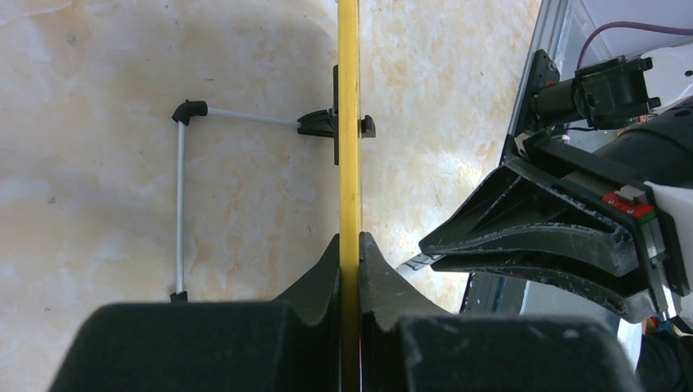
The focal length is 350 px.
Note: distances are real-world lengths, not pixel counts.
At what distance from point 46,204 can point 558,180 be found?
291 mm

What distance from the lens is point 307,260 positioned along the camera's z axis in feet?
1.01

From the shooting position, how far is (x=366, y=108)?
35.7 cm

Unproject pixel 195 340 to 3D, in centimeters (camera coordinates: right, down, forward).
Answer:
(-1.4, 1.3, 3.2)

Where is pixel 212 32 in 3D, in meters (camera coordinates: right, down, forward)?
(-0.108, -0.126, 0.270)

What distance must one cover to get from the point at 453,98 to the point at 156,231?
362 millimetres

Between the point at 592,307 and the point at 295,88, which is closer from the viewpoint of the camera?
the point at 295,88

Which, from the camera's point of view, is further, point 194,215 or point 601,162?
point 194,215

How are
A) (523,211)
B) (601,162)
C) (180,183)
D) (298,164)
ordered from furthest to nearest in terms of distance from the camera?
(298,164)
(180,183)
(523,211)
(601,162)

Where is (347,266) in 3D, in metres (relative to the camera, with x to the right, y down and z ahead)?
(-0.001, 0.020, 0.101)

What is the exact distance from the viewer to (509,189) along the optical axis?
214 millimetres

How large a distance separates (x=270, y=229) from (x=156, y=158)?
0.325 ft

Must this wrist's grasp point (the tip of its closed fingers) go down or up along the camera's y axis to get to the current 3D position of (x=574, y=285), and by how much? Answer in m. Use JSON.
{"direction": "down", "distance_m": 0.028}

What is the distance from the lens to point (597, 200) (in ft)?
0.52

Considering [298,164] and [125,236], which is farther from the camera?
[298,164]

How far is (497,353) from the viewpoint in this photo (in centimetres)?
3.1

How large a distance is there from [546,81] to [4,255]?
667 millimetres

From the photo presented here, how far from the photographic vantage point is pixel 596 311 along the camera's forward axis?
635 mm

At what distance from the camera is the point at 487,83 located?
1.596 ft

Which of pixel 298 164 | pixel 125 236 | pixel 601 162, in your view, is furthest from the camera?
pixel 298 164

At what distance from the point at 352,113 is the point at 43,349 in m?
0.24

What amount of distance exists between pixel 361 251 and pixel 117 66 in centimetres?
22.3

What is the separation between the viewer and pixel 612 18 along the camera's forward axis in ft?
2.28

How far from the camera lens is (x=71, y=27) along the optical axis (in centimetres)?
21.9

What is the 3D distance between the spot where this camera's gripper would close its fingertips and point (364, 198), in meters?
0.20

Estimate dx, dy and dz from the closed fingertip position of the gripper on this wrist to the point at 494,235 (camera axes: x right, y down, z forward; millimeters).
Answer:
(81, 3, 51)

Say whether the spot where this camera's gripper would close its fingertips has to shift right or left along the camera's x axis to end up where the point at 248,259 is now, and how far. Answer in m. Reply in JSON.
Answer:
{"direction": "left", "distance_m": 0.082}
